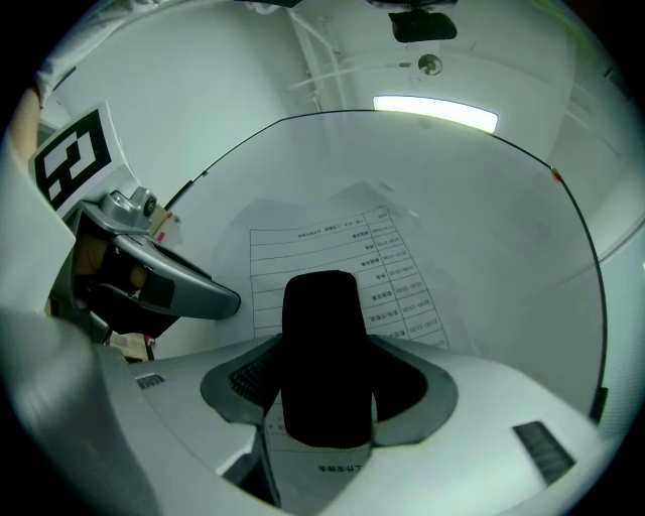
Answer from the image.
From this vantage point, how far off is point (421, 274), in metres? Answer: 0.117 m
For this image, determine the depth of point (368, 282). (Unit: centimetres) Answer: 12.5 cm
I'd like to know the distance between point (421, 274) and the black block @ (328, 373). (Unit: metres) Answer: 0.106 m
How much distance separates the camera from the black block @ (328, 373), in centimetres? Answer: 8.3 cm
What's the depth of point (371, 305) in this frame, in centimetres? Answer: 11.4 cm
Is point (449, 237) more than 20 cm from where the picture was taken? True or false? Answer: False
